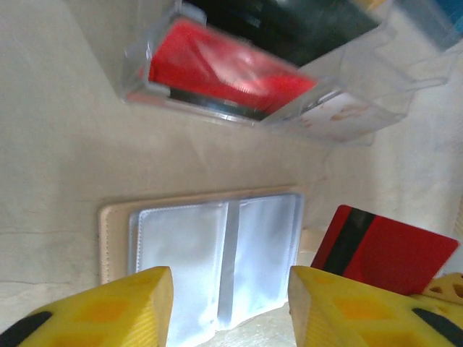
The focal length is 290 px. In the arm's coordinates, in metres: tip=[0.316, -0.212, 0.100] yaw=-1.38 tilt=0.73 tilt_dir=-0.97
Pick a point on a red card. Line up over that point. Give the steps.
Red card: at (383, 252)
Going straight down, the gripper lands at: (138, 220)
Offset right in the image ≈ 0.102 m
Offset up in the image ≈ -0.019 m
Image right, in the arm's axes = (cos(yaw), sin(yaw)) = (cos(-1.38), sin(-1.38)) = (0.190, -0.982)
Image up, in the arm's axes = (-sin(yaw), cos(yaw)) = (0.982, 0.190)
Move = offset right × image right + offset up × image up = 0.102 × (0.190, -0.982) + (-0.019) × (0.982, 0.190) = (0.001, -0.104) m
Goal = tip + move = (0.316, -0.212) + (0.001, -0.104) = (0.317, -0.316) m
Length of the move = √(0.001² + (-0.104)²) = 0.104 m
Lined up before the move (within 0.02 m)? 0.104 ≥ 0.02, so no
